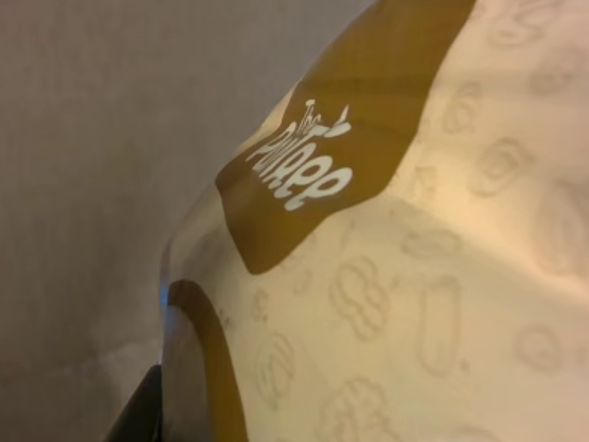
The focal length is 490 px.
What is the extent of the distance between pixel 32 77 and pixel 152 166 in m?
0.077

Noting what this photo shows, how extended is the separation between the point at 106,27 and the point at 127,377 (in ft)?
0.565

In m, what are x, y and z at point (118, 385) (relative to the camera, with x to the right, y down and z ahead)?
(-0.089, 0.083, 0.238)

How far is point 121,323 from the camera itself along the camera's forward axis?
0.235 metres

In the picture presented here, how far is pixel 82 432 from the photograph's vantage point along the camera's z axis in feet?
0.792

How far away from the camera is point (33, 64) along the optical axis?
0.740ft

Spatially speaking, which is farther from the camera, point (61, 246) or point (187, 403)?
point (61, 246)

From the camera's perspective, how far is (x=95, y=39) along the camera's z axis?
222 mm

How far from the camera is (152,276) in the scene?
0.759 feet

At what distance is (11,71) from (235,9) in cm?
11.7

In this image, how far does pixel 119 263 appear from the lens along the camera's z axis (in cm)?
23.2

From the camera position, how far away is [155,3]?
0.219 metres

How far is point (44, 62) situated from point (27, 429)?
19.1cm

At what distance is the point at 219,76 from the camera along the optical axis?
0.220 metres

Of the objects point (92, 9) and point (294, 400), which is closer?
point (294, 400)

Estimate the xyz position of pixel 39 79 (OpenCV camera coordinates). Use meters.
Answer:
(-0.126, -0.070, 0.226)

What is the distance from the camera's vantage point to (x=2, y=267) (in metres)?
0.237

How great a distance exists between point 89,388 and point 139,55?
16.9 cm

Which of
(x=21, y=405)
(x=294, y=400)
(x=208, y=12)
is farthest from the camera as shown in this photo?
(x=21, y=405)

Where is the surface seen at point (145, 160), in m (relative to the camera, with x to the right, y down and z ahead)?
(-0.071, -0.029, 0.226)

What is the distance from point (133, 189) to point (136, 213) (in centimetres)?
1.2

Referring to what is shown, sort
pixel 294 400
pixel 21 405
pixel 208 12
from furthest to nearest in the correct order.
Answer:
pixel 21 405 > pixel 208 12 > pixel 294 400
